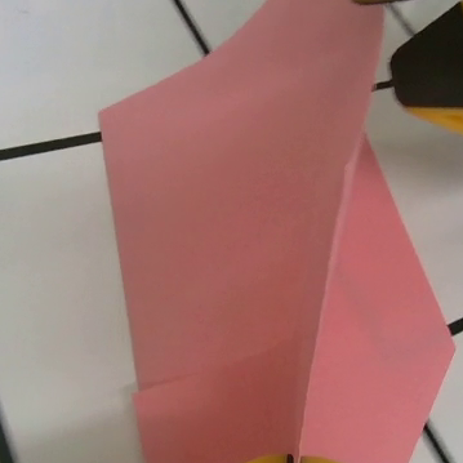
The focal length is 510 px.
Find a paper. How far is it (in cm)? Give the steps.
Location: (232, 164)
Edges: (121, 260), (400, 225)
Apparent size = sqrt((400 - 121)**2 + (260 - 225)**2) = 281 px
Physical size ~ 9.2 cm
Distance from the camera = focal length * physical size / apparent size = 510 * 9.2 / 281 = 16.7 cm
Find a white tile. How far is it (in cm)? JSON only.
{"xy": [26, 222], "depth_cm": 13.9}
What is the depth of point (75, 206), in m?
0.14
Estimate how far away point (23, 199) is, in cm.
14.1
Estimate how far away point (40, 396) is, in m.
0.12
